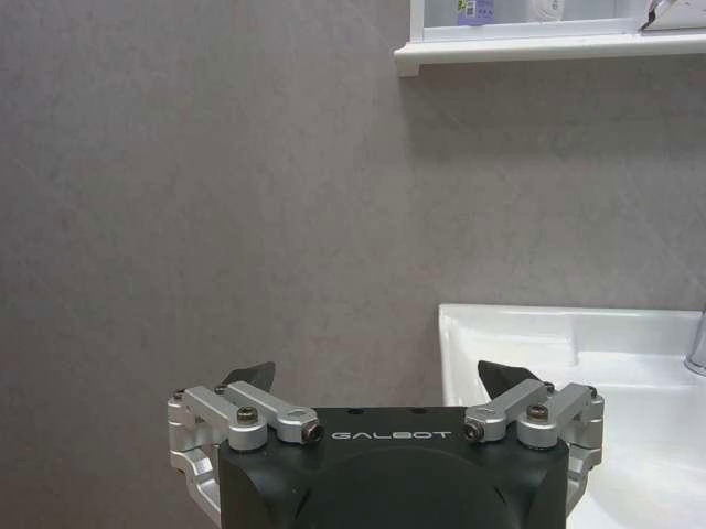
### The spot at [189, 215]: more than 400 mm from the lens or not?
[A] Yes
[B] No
A

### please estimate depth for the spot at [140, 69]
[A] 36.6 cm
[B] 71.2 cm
B

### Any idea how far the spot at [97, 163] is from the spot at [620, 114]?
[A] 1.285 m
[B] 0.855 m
B

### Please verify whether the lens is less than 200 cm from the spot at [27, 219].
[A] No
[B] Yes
B

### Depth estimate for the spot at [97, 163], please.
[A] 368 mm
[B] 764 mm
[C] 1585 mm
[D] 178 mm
B

